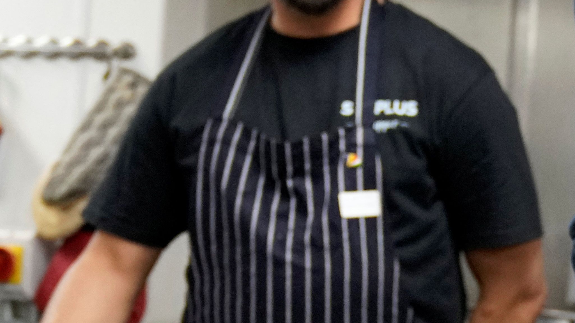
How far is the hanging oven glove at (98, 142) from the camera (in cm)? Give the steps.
Edges: (127, 67), (43, 239)
Real size ≈ 37.7 cm
Size in the image = √((127 - 43)² + (239 - 67)²) = 191 px
Focal length ≈ 1440 px
Depth = focal length × real size / size in the image = 1440 × 37.7 / 191 = 284.2 cm
